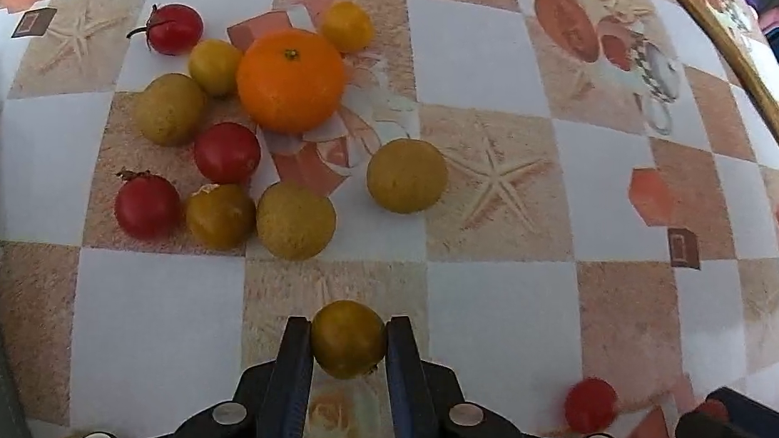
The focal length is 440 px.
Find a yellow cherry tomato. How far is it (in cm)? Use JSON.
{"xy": [349, 337], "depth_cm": 11.1}
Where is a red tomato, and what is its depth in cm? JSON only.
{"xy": [227, 152], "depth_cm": 14.0}
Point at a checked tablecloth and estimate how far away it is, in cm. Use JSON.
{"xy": [488, 72], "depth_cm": 18.5}
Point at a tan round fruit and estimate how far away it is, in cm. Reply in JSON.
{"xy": [168, 108], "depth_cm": 13.9}
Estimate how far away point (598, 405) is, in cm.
12.7
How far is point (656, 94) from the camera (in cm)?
20.0
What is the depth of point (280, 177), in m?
0.16
